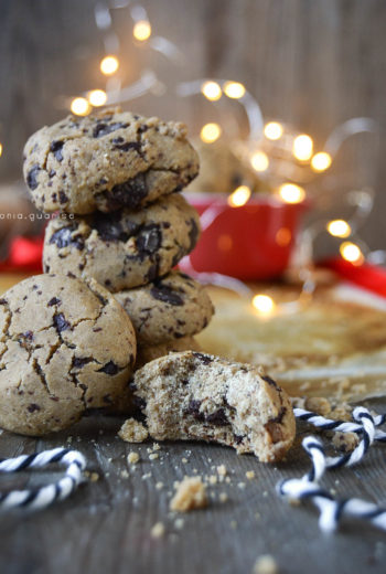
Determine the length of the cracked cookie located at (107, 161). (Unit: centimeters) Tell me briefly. Roughly 6.2 centimeters at its longest.
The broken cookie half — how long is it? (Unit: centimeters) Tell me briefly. Best guess, 5.7 centimeters.
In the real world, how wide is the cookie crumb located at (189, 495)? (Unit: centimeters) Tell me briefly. Maybe 1.2 centimeters.
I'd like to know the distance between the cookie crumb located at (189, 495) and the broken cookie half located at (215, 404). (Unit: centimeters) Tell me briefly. I get 4.3 centimeters.
